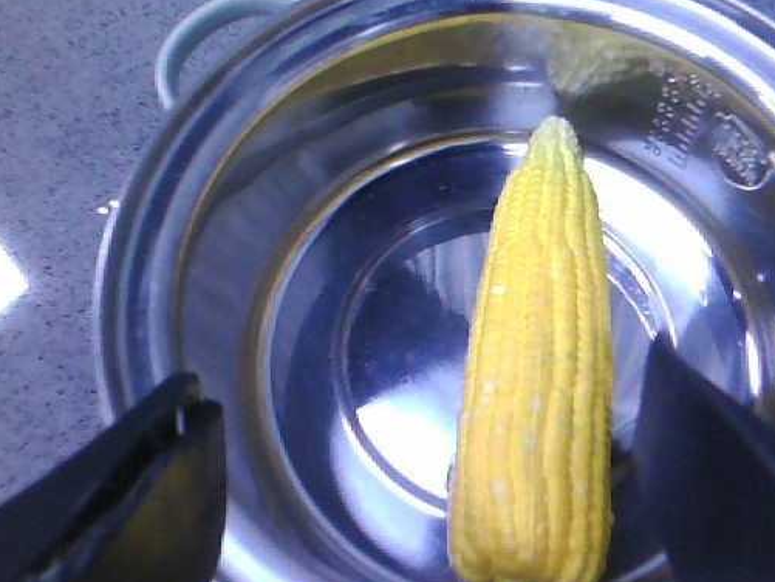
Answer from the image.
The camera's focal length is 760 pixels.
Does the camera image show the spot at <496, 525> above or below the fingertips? below
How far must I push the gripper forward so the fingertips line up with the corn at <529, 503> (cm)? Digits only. 5.4
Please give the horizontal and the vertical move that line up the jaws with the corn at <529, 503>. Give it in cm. 2.6 to the right, then 6.3 down
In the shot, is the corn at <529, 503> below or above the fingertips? below
